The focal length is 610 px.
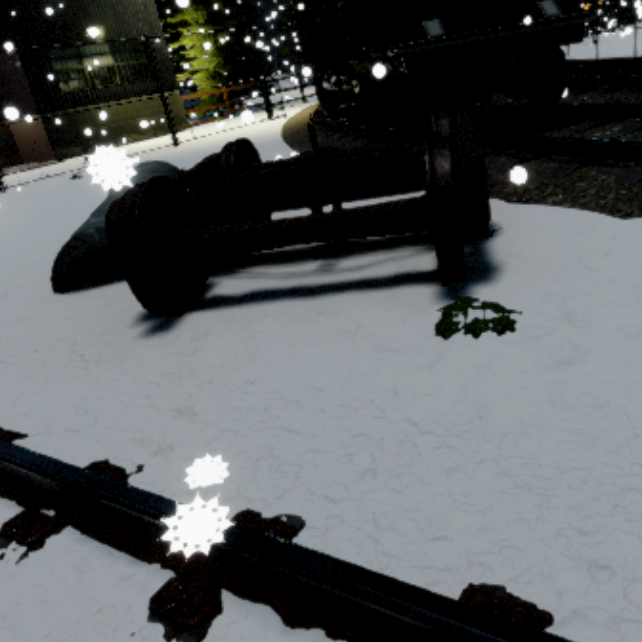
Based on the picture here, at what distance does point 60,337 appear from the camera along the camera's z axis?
4723 mm

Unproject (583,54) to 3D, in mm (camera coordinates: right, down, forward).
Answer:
(11108, -11243, 24434)

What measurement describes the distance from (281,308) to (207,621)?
2.72 m

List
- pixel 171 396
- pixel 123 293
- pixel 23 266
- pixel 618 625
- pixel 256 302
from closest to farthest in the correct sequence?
pixel 618 625
pixel 171 396
pixel 256 302
pixel 123 293
pixel 23 266

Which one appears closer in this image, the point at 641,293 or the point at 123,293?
the point at 641,293

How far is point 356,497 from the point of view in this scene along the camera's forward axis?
2169mm

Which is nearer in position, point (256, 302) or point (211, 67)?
point (256, 302)

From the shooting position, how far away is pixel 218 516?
70.4 inches

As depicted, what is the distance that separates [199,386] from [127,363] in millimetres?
756

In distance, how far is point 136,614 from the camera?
188cm

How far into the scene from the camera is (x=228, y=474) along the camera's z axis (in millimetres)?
2398

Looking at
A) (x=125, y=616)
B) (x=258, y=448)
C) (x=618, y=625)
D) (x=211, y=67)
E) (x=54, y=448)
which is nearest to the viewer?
(x=618, y=625)

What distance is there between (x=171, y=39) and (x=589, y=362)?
117 feet

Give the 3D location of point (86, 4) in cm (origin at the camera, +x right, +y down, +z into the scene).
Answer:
(-797, -1093, 2170)

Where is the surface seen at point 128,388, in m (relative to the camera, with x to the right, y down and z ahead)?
(-1.05, 0.37, 3.53)

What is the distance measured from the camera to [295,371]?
3.38 meters

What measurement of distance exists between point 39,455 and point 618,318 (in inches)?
111

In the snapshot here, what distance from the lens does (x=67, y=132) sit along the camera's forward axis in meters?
21.6

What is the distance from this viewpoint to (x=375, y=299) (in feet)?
13.6

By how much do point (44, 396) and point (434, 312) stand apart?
2.26 m

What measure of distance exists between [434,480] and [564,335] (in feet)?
4.39

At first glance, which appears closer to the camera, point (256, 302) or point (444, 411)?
point (444, 411)

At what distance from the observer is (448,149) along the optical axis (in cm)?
373
